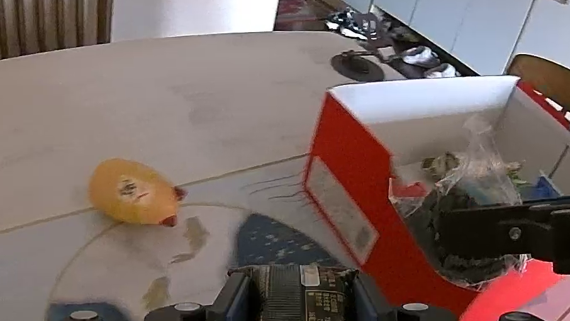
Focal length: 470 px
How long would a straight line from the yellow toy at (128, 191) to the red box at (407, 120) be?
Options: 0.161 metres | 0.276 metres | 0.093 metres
0.276 metres
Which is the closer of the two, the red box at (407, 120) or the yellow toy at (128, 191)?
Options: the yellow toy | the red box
the yellow toy
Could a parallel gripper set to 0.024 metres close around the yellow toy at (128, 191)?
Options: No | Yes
No
